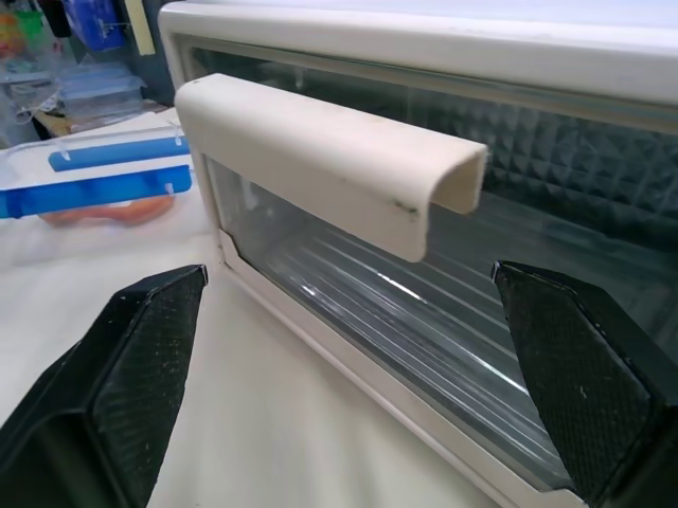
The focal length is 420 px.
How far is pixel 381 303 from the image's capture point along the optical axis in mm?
267

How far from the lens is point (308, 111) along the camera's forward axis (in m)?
0.136

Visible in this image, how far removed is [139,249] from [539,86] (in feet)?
1.295

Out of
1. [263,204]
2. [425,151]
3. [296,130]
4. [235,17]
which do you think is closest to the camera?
[425,151]

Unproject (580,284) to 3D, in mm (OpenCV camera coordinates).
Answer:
(45, 6, 76)

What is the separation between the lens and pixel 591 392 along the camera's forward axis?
2.60 inches

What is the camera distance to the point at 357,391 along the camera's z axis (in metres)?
0.256

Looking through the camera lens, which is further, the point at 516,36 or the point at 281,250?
the point at 281,250

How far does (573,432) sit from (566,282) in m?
0.026

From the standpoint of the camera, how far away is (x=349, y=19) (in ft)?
0.463

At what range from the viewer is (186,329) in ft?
0.295

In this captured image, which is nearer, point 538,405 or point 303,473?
point 538,405

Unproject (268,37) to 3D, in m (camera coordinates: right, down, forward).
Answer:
(-0.027, -0.090, 0.173)

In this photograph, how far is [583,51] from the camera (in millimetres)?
97

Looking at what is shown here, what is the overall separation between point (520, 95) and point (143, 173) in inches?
12.05

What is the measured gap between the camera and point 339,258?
1.000 feet

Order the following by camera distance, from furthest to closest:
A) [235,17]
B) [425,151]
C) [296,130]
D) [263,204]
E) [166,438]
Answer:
[263,204] → [235,17] → [296,130] → [425,151] → [166,438]

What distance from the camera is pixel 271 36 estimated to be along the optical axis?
172 millimetres

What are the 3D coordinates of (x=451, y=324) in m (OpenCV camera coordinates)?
(0.071, 0.043, 0.247)

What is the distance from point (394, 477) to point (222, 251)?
174mm

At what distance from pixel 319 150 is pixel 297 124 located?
16 mm

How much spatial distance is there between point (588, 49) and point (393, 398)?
0.560 feet

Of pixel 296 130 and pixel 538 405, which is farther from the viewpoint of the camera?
pixel 296 130
